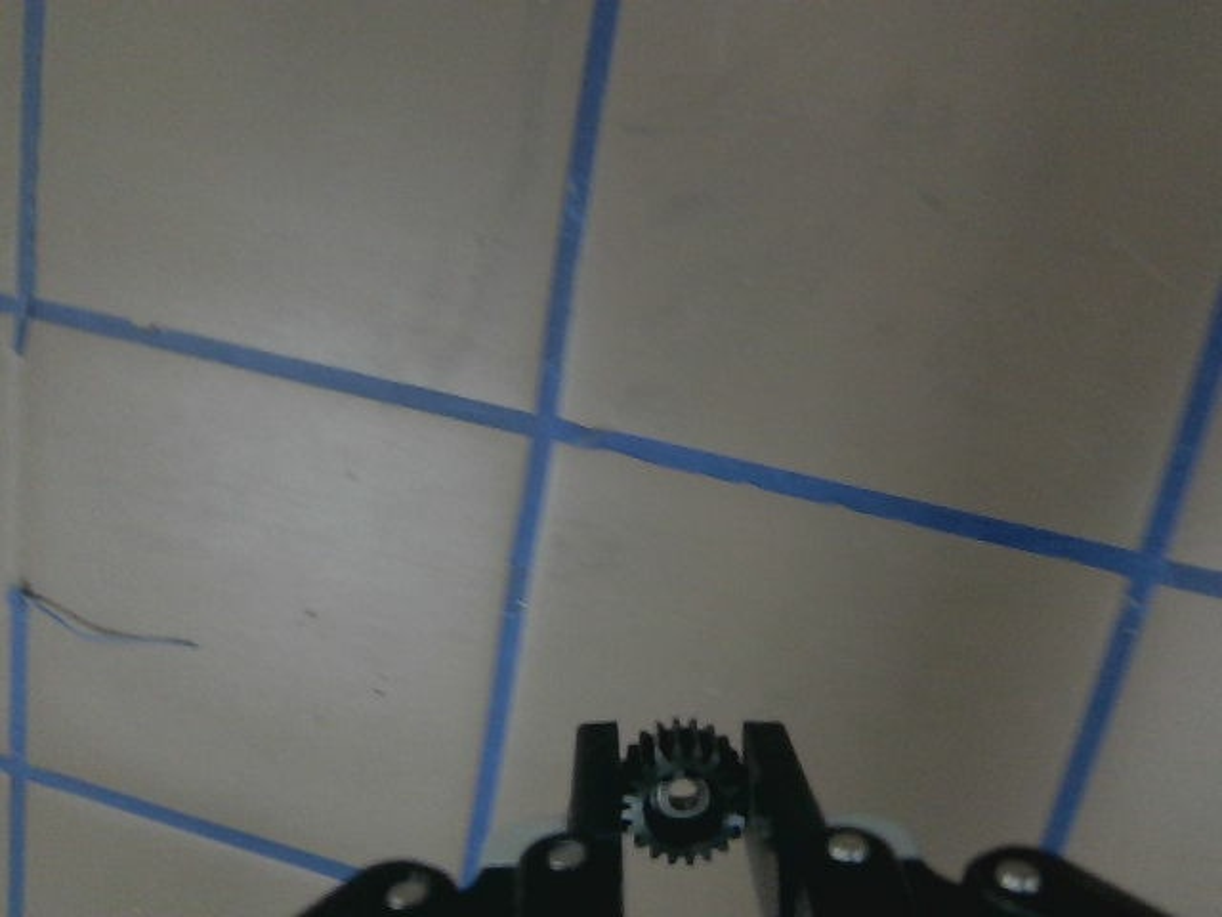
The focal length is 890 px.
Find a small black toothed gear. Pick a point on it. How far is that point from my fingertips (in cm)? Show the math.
Where the fingertips would meet: at (680, 778), depth ≈ 16.0 cm
Small black toothed gear: at (684, 778), depth ≈ 14.1 cm
Ahead = object depth - fingertip depth = 14.1 - 16.0 = -1.9 cm
Right of the fingertips ≈ -0.1 cm
Down from the fingertips ≈ -0.7 cm
Distance = √(ahead² + right² + down²) = √((-1.9)² + (-0.1)² + (-0.7)²) = 2.0 cm
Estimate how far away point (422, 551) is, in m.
0.39
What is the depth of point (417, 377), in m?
0.38
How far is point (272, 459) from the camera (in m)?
0.40
